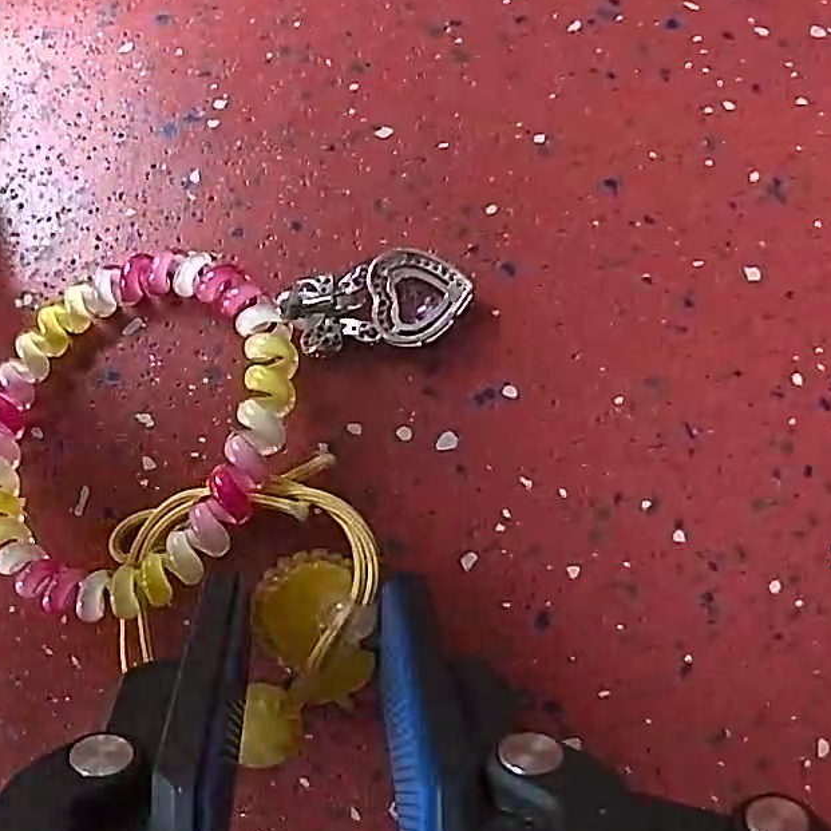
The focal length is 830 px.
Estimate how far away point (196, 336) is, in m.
0.159
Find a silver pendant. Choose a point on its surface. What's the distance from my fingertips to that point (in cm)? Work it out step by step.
Where the fingertips would meet: pixel (316, 619), depth ≈ 12.9 cm
Silver pendant: pixel (400, 297), depth ≈ 14.9 cm
Forward = object depth - fingertip depth = 14.9 - 12.9 = 2.0 cm
Right of the fingertips ≈ 1.6 cm
Down from the fingertips ≈ -5.4 cm
Distance = √(forward² + right² + down²) = √(2.0² + 1.6² + (-5.4)²) = 6.0 cm
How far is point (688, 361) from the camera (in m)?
0.142
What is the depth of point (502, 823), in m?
0.070
